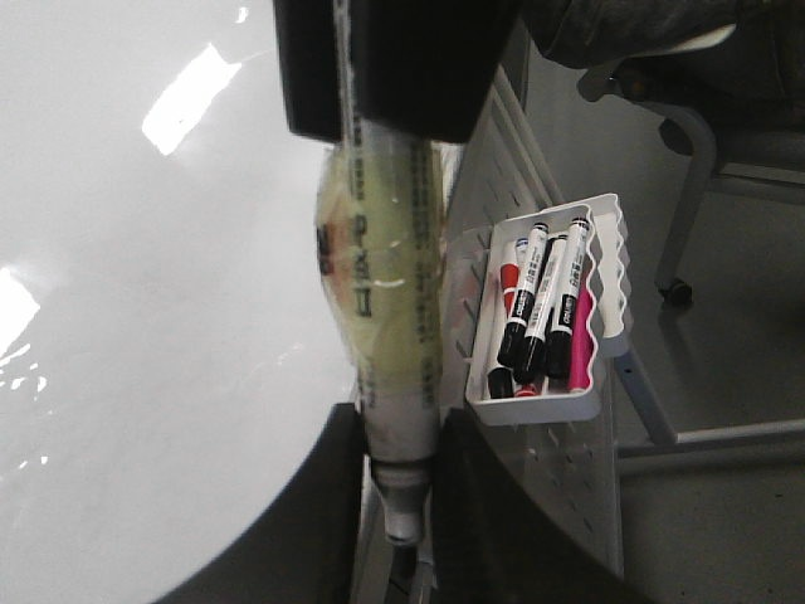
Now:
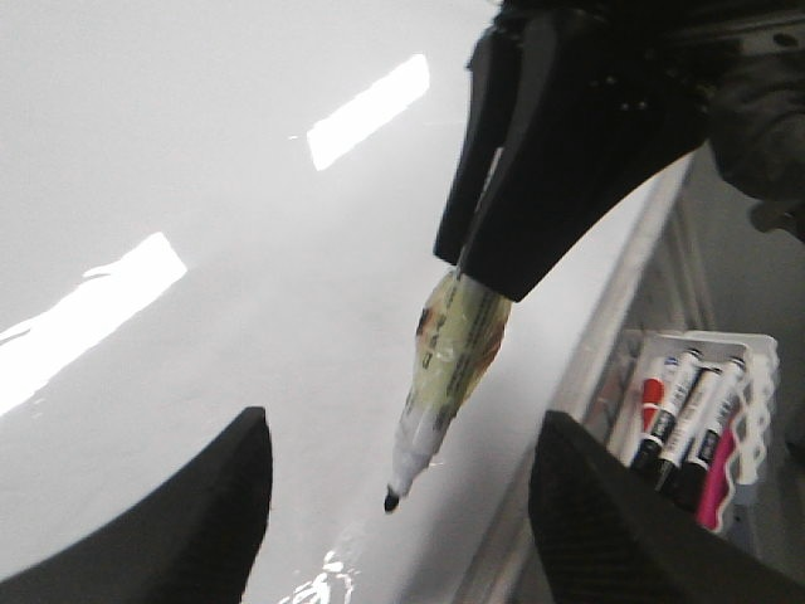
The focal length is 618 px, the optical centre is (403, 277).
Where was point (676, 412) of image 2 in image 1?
[532, 288]
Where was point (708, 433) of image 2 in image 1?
[565, 298]
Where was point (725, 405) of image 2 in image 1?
[575, 267]
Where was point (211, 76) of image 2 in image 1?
out of view
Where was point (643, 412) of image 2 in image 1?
[504, 298]
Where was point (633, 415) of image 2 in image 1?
[496, 305]
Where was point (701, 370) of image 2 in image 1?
[549, 241]
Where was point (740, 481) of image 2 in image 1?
[606, 335]
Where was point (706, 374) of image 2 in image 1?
[554, 243]
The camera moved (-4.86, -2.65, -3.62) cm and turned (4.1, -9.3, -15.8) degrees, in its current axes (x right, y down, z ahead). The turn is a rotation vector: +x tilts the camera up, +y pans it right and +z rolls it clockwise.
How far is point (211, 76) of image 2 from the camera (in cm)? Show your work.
Same point in image 1: out of view, so can't triangulate
Depth ≈ 36.7 cm
